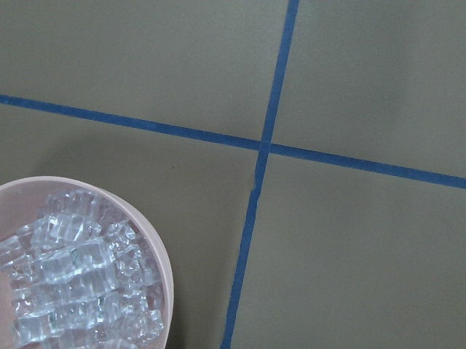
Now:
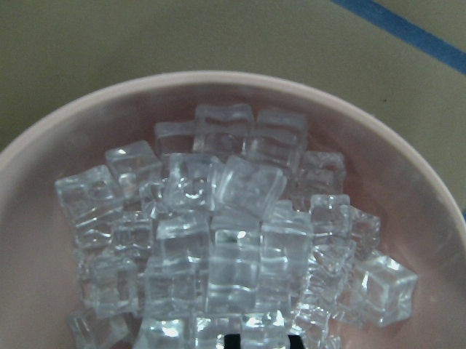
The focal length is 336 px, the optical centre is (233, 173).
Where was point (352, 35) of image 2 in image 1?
[143, 139]
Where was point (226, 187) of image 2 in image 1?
[57, 228]
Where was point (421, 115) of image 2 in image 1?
[194, 170]
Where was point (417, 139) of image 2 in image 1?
[197, 184]
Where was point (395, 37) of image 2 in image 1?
[165, 134]
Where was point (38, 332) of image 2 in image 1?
out of view
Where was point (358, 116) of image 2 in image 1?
[70, 180]
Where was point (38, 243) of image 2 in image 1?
out of view
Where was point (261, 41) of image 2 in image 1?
[98, 153]
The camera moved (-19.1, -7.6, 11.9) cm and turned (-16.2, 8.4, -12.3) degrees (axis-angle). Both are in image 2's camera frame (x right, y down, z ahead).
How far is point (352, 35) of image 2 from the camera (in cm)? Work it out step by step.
In image 1: (143, 139)
Lens distortion: small
Without the rotation = (143, 139) rotated by (16.2, -8.4, 12.3) degrees = (99, 6)
Disparity in x = 99 - 352 = -253 px
Pixels from centre = 99 - 233 = -134 px
Depth = (focal length × move right - pixels from centre × move ahead) / disparity = (336 × (-19.1) - (-134) × 11.9) / (-253) = (-6417.6 - (-1594.6)) / (-253) = -4823 / (-253) = 19.1 cm
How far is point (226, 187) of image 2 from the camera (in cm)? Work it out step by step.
In image 1: (57, 228)
Lens distortion: small
Without the rotation = (57, 228) rotated by (16.2, -8.4, 12.3) degrees = (-12, 85)
Disparity in x = -12 - 226 = -238 px
Pixels from centre = -12 - 233 = -245 px
Depth = (focal length × move right - pixels from centre × move ahead) / disparity = (336 × (-19.1) - (-245) × 11.9) / (-238) = (-6417.6 - (-2915.5)) / (-238) = -3502.1 / (-238) = 14.7 cm
